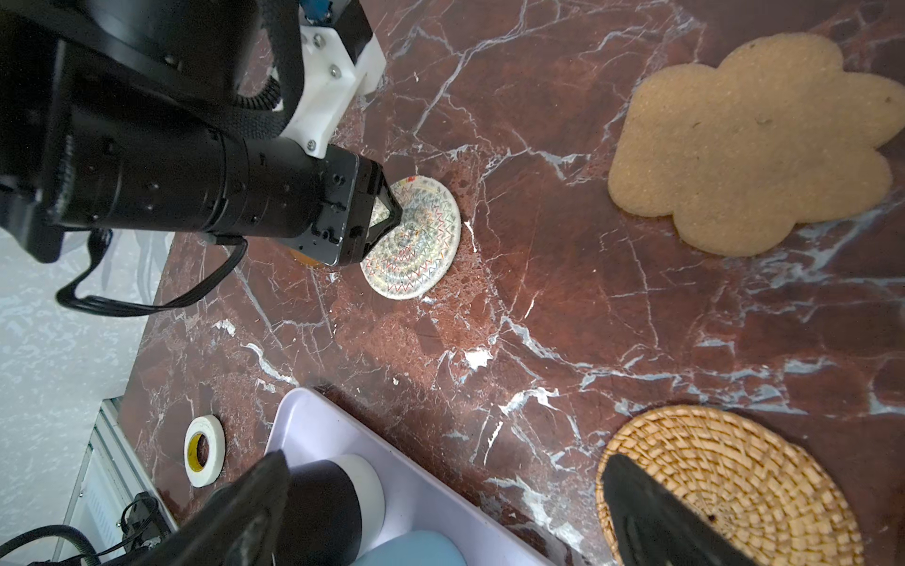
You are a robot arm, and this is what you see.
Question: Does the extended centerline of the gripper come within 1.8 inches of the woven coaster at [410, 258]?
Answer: yes

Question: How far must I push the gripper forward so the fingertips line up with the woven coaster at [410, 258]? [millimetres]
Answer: 196 millimetres in the pointing direction.

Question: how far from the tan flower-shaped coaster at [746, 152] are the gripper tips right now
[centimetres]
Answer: Close to 22.7 centimetres.

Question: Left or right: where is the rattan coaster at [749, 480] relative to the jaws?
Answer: It's right for the rattan coaster at [749, 480].

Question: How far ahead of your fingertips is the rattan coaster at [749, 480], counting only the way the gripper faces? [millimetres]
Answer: Something like 39 millimetres.

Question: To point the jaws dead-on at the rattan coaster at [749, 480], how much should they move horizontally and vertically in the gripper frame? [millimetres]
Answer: Shift 157 millimetres to the right and 66 millimetres down.

